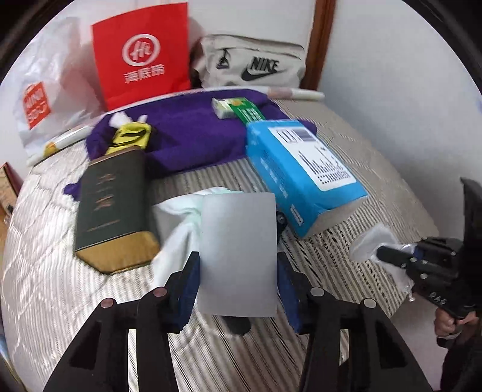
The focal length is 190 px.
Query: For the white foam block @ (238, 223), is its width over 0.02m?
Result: Yes
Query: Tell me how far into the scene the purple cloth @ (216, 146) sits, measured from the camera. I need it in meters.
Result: Close to 0.237m.
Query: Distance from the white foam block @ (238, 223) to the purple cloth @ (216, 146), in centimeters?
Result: roughly 15.7cm
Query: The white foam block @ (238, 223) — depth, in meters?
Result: I'd estimate 0.114m.
